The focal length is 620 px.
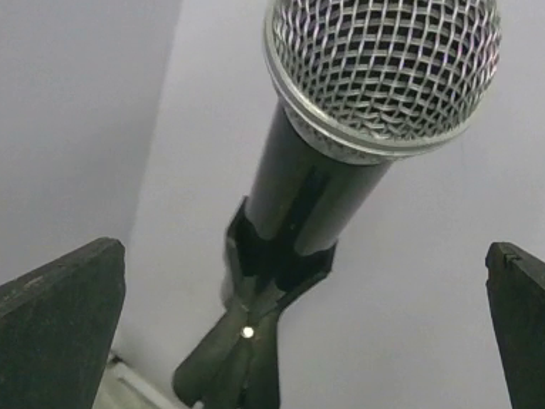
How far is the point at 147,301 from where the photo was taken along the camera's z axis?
0.534 m

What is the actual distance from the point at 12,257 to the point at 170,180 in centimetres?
11.4

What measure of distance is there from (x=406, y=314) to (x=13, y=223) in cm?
24.1

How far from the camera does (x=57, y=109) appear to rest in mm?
340

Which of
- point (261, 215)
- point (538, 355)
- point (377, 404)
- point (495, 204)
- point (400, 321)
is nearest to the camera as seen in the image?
point (538, 355)

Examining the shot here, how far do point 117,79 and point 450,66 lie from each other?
276 mm

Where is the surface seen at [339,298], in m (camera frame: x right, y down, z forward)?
(0.045, 0.062, 0.412)

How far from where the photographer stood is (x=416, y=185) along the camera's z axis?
13.41 inches

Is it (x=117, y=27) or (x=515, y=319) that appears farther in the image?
(x=117, y=27)

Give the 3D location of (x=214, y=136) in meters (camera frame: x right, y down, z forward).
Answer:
(-0.037, -0.045, 0.405)

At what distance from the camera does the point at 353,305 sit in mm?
408

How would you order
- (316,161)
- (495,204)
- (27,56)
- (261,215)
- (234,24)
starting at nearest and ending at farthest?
(316,161), (261,215), (27,56), (495,204), (234,24)

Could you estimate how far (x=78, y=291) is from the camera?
0.127 m

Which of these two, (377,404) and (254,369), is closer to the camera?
(254,369)

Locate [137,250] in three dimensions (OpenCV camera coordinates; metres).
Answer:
(-0.107, 0.036, 0.509)

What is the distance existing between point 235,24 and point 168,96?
7.9 centimetres

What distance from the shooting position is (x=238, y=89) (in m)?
0.376

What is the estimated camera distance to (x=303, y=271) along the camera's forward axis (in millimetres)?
234

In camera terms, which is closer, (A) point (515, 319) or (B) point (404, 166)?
(A) point (515, 319)

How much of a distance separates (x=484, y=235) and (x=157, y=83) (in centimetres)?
22.4

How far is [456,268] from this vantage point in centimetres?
35.1

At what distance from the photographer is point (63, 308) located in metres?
0.120

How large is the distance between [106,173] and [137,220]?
81mm
